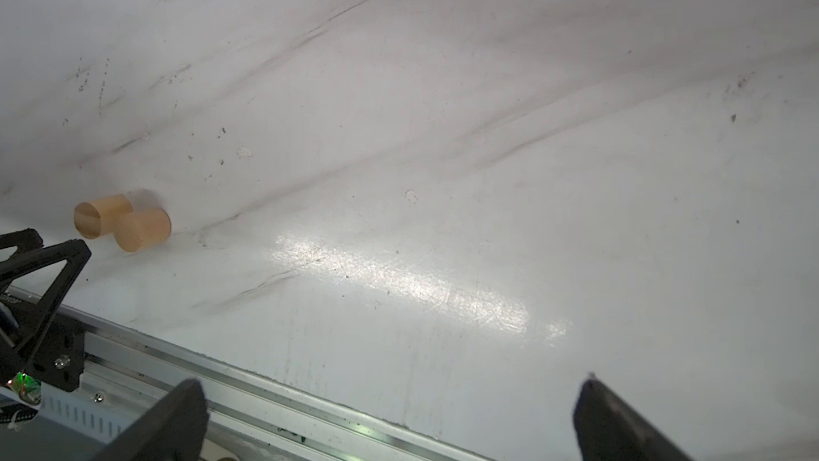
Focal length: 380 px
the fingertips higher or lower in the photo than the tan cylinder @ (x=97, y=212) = lower
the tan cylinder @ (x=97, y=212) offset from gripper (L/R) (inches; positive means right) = -9.3
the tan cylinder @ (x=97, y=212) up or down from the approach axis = down
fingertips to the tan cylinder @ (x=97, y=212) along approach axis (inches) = 8.3
